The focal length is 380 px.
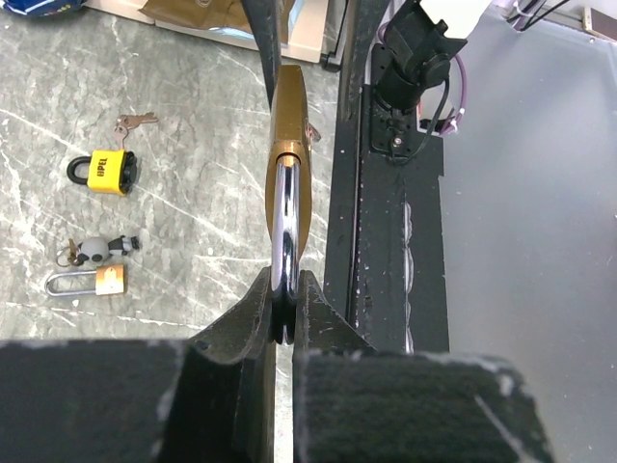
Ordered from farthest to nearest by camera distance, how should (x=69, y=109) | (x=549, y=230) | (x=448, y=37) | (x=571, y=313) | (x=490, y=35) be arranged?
(x=490, y=35), (x=549, y=230), (x=571, y=313), (x=69, y=109), (x=448, y=37)

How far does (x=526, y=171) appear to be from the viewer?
0.574m

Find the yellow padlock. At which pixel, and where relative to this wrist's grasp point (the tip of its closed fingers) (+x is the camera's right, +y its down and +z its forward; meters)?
[108,171], offset (-0.208, -0.085, 0.254)

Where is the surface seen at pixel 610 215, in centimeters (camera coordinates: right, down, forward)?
(47.4, -2.9, 58.3)

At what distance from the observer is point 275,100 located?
13.6cm

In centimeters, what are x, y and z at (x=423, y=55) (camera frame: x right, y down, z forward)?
(13.6, -20.8, 43.7)

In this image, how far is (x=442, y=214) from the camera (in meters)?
0.509

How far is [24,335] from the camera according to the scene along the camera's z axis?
357mm

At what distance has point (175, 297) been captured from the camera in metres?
0.401

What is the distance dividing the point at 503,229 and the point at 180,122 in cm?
45.7

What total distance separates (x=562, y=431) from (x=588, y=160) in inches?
16.83

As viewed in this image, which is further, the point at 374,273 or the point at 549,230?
the point at 549,230

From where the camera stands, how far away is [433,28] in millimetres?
416

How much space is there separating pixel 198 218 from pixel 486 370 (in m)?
0.427

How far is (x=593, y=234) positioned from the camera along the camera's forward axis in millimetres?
560

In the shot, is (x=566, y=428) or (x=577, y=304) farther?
(x=577, y=304)

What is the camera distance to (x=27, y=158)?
1.366ft

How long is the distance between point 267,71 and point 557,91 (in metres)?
0.697

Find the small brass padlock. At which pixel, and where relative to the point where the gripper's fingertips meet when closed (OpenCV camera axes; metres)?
[96,281], offset (-0.207, 0.030, 0.230)
